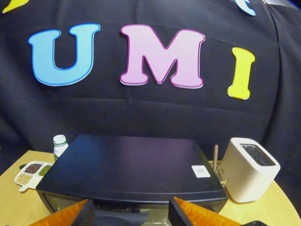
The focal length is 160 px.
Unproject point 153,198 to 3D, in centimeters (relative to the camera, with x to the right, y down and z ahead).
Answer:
(0.7, 14.5, 20.5)

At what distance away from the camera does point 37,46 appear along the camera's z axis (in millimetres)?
528

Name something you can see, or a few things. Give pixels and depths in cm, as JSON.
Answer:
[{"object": "black boxy toaster oven", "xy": [133, 164], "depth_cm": 29.1}]

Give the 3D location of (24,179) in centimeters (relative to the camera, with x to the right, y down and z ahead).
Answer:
(-40.4, 22.9, 35.2)

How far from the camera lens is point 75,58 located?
587 mm

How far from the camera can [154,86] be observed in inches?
26.80

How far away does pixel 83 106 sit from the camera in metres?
0.655

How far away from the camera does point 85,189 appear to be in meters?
0.209

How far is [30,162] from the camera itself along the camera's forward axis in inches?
17.27

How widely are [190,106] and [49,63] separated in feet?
2.209

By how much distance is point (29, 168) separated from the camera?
40.5cm

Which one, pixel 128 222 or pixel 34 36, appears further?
pixel 34 36

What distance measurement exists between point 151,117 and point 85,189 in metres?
0.533

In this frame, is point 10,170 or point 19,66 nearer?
point 10,170

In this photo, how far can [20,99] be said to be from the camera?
577 mm

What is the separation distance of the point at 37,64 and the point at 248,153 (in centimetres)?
89.7

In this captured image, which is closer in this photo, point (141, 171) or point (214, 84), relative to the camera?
point (141, 171)

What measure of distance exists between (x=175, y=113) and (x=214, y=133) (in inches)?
10.12
